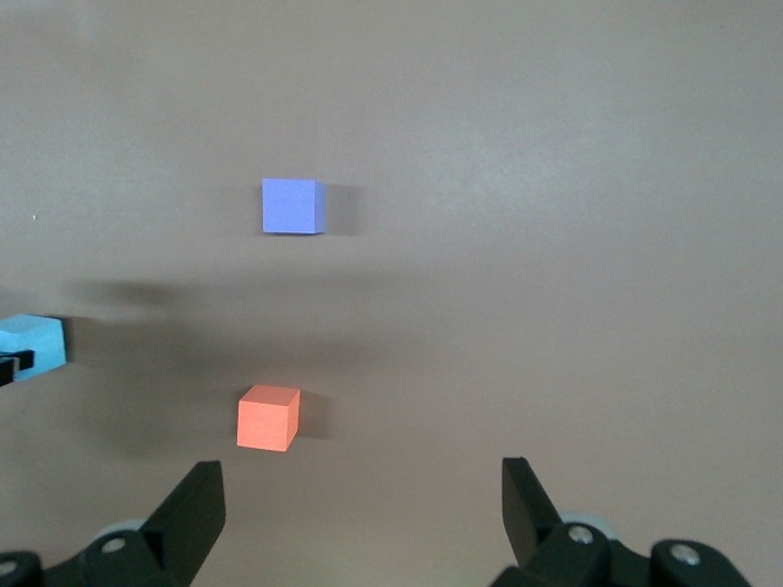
To land on the orange block at <268, 417>, should the purple block at <290, 207> move up or down on screen? Down.
quick check: gripper to the left of the orange block at <268, 417>? (Y/N) N.
Quick question: if the gripper goes left, does it move toward the purple block at <290, 207>? (Y/N) Y.
